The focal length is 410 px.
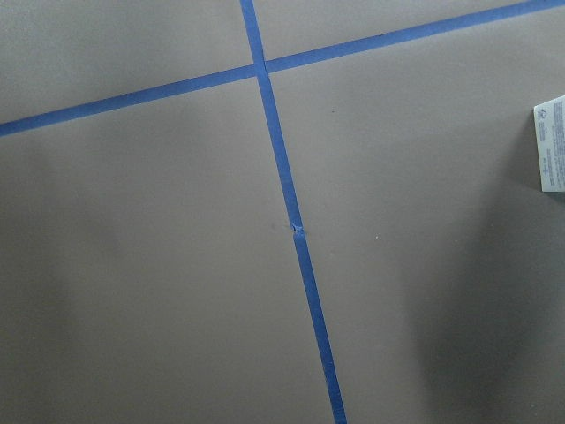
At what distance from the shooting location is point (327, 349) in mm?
345

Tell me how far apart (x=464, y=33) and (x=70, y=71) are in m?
0.32

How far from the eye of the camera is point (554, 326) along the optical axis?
1.121 feet

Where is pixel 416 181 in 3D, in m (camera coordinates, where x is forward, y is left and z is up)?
(0.336, -0.109, 0.027)

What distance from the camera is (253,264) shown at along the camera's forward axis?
34.2cm

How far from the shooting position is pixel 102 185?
1.113 ft

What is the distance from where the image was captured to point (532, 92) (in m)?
0.33

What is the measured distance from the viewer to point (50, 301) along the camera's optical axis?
0.34 metres

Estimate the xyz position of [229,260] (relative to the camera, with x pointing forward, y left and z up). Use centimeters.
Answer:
(34.2, 4.4, -3.8)

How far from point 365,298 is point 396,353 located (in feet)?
0.18

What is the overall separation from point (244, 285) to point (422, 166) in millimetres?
176

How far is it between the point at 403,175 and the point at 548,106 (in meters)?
0.12

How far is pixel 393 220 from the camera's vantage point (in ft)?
1.11

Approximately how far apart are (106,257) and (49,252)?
0.05 meters

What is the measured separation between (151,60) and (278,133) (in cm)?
11.9

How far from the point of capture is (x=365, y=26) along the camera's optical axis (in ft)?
1.08

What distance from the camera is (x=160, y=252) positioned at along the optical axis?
0.34m

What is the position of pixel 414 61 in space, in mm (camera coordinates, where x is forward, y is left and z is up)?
(331, -106, 123)
